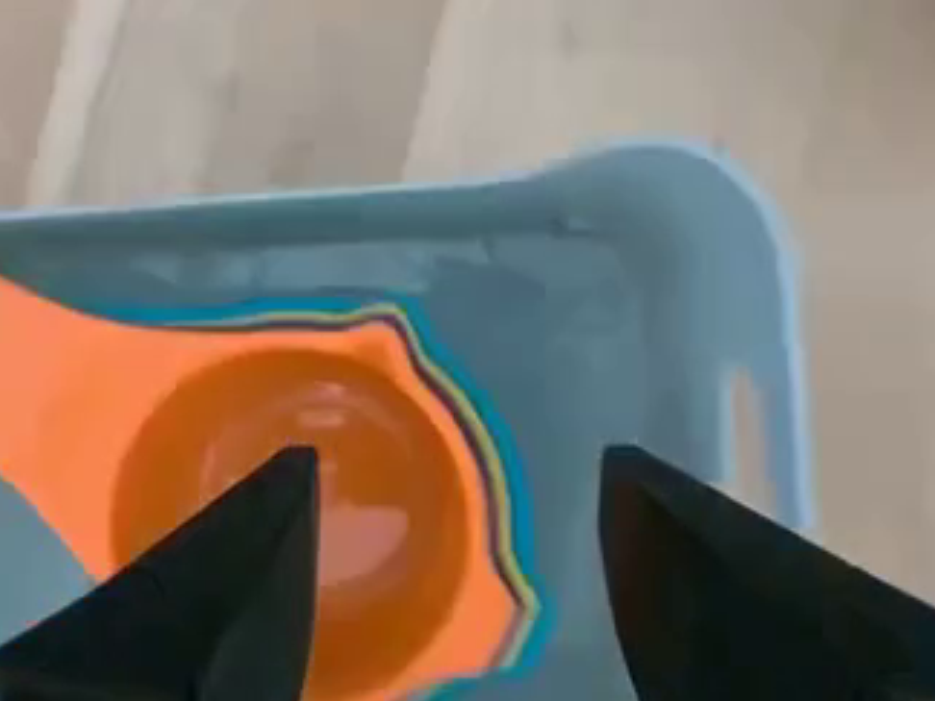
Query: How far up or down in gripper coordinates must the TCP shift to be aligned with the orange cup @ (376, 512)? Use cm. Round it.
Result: Go 4 centimetres down.
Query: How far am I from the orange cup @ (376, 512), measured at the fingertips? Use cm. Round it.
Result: About 6 centimetres straight-line.
